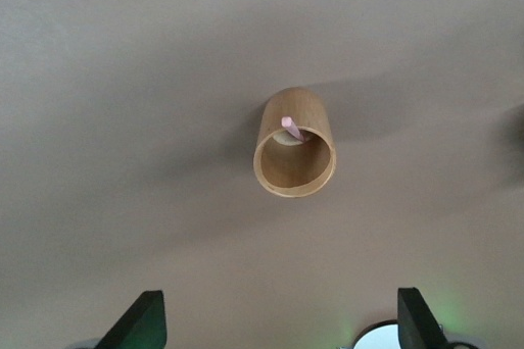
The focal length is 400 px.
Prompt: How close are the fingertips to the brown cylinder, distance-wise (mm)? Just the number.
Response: 296

